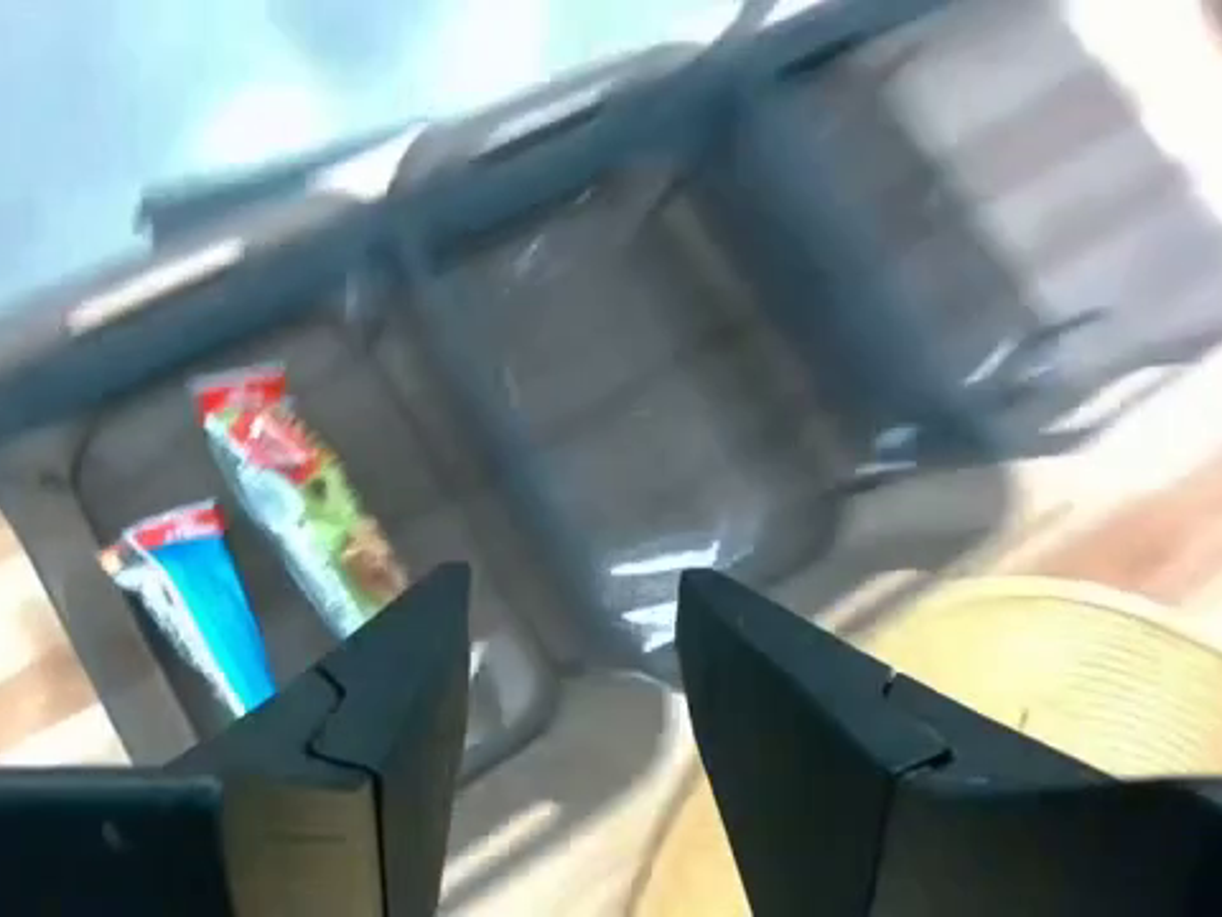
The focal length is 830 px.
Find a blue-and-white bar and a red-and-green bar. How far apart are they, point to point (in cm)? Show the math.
Blue-and-white bar: pixel (194, 607), depth ~ 26.1 cm
Red-and-green bar: pixel (301, 500), depth ~ 27.2 cm
Gap across the image ~ 4.6 cm
Depth gap = 27.2 - 26.1 = 1.1 cm
Straight-line distance = sqrt(gap across the image**2 + depth gap**2) = sqrt(4.6**2 + 1.1**2) = 4.7 cm
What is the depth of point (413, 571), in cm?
30.3
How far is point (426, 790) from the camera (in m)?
0.078
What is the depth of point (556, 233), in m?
0.341
